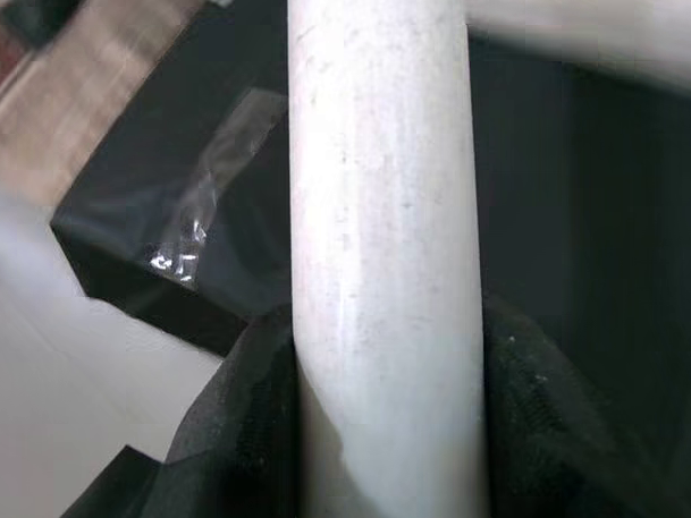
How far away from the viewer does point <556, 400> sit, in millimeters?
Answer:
I'd estimate 61 millimeters.
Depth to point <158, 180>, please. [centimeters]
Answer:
It's about 41.0 centimeters away.
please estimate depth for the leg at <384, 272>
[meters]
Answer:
It's 0.068 meters away.
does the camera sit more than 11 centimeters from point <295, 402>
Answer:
no
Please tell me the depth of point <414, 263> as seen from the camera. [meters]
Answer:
Estimated at 0.068 meters.
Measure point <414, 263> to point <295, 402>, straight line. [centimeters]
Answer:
I'd say 2.9 centimeters.
